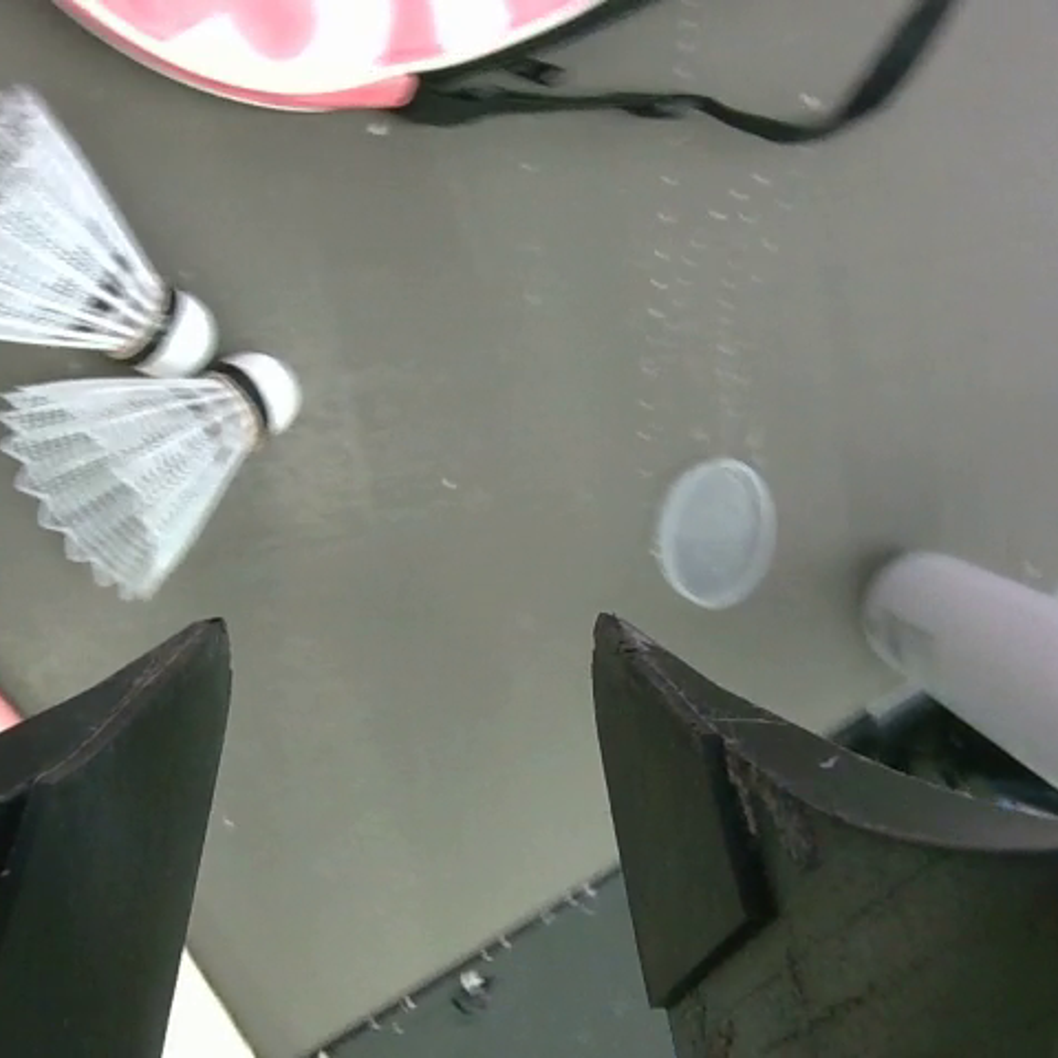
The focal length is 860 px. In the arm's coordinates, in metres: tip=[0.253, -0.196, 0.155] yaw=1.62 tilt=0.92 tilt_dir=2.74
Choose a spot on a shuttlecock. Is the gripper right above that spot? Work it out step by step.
Shuttlecock: pixel (20, 247)
Where the gripper would land: (187, 561)
Gap right in the picture: about -0.051 m
Gap up in the picture: about 0.080 m
Picture right, in the arm's axes = (cos(yaw), sin(yaw)) = (cos(1.62), sin(1.62)) = (-0.049, 0.999)
Picture up, in the arm's axes = (-sin(yaw), cos(yaw)) = (-0.999, -0.049)
Move = gap right * picture right + gap up * picture up = -0.051 * (-0.049, 0.999) + 0.080 * (-0.999, -0.049) = (-0.077, -0.055) m
Target = tip + move = (0.253, -0.196) + (-0.077, -0.055) = (0.176, -0.251) m
Length of the move = sqrt((-0.077)^2 + (-0.055)^2) = 0.095 m
Lined up (within 0.02 m)? 0.095 >= 0.02, so no
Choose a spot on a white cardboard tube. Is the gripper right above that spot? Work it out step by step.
White cardboard tube: pixel (995, 649)
Where the gripper would land: (187, 561)
Gap right in the picture: about 0.355 m
Gap up in the picture: about -0.056 m
Picture right, in the arm's axes = (cos(yaw), sin(yaw)) = (cos(1.62), sin(1.62)) = (-0.049, 0.999)
Picture up, in the arm's axes = (-sin(yaw), cos(yaw)) = (-0.999, -0.049)
Move = gap right * picture right + gap up * picture up = 0.355 * (-0.049, 0.999) + (-0.056) * (-0.999, -0.049) = (0.039, 0.357) m
Target = tip + move = (0.253, -0.196) + (0.039, 0.357) = (0.292, 0.161) m
Length of the move = sqrt(0.039^2 + 0.357^2) = 0.359 m
Lined up (within 0.02 m)? 0.359 >= 0.02, so no
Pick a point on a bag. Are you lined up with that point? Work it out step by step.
Bag: pixel (426, 60)
Where the gripper would land: (187, 561)
Gap right in the picture: about 0.070 m
Gap up in the picture: about 0.157 m
Picture right, in the arm's axes = (cos(yaw), sin(yaw)) = (cos(1.62), sin(1.62)) = (-0.049, 0.999)
Picture up, in the arm's axes = (-sin(yaw), cos(yaw)) = (-0.999, -0.049)
Move = gap right * picture right + gap up * picture up = 0.070 * (-0.049, 0.999) + 0.157 * (-0.999, -0.049) = (-0.160, 0.062) m
Target = tip + move = (0.253, -0.196) + (-0.160, 0.062) = (0.093, -0.134) m
Length of the move = sqrt((-0.160)^2 + 0.062^2) = 0.172 m
Lined up (within 0.02 m)? 0.172 >= 0.02, so no
